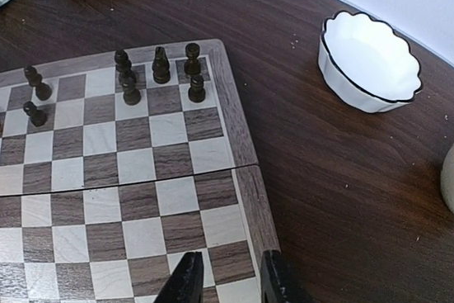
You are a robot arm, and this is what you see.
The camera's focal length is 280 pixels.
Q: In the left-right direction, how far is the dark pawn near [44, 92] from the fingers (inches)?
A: Maybe 7.1 in left.
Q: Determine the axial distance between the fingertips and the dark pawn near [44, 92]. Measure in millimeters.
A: Approx. 155 mm.
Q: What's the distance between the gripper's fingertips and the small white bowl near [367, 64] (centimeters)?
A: The gap is 32.0 cm.
